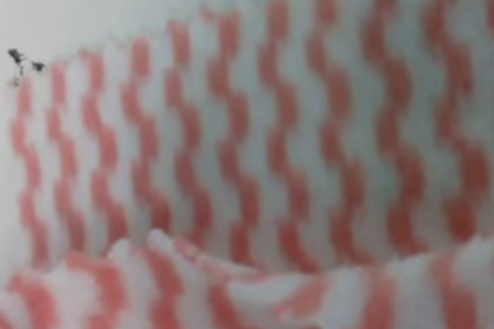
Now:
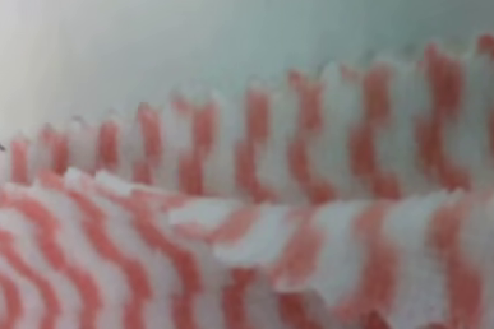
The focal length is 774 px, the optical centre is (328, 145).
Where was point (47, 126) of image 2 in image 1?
[85, 42]
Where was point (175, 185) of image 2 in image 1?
[204, 82]
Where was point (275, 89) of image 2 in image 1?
out of view
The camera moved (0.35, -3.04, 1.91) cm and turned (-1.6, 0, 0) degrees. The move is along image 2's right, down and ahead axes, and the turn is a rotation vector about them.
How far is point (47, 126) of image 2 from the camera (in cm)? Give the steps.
Match in image 1: (85, 42)
Lens distortion: small
Corrected for the turn = (85, 42) rotated by (1.6, 0, 0) degrees = (84, 20)
Parallax in y = 20 - 126 = -106 px
Pixels from centre = 20 - 145 = -125 px
Depth = (focal length * move down - pixels from centre * move ahead) / parallax = (774 * (-3.04) - (-125) * 1.91) / (-106) = (-2352.96 - (-238.75)) / (-106) = -2114.21 / (-106) = 19.9 cm
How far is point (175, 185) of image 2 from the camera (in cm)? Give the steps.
Match in image 1: (204, 82)
Lens distortion: small
Corrected for the turn = (204, 82) rotated by (1.6, 0, 0) degrees = (204, 60)
Parallax in y = 60 - 185 = -125 px
Pixels from centre = 60 - 145 = -85 px
Depth = (focal length * move down - pixels from centre * move ahead) / parallax = (774 * (-3.04) - (-85) * 1.91) / (-125) = (-2352.96 - (-162.35)) / (-125) = -2190.61 / (-125) = 17.5 cm
